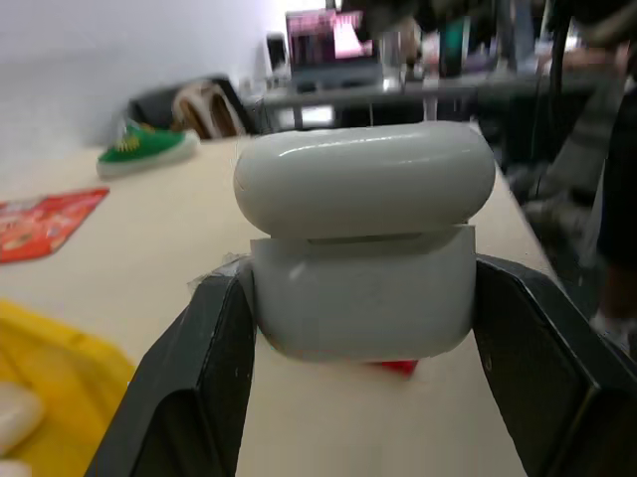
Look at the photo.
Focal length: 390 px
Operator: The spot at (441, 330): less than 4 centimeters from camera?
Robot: No
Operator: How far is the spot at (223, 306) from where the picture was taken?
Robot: Around 7.5 centimeters
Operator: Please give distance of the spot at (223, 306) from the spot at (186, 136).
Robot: Around 73.2 centimeters
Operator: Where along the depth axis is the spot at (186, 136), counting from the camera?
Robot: Around 74.0 centimeters
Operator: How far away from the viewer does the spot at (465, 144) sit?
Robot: Around 7.2 centimeters
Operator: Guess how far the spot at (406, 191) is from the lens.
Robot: Around 7.2 centimeters
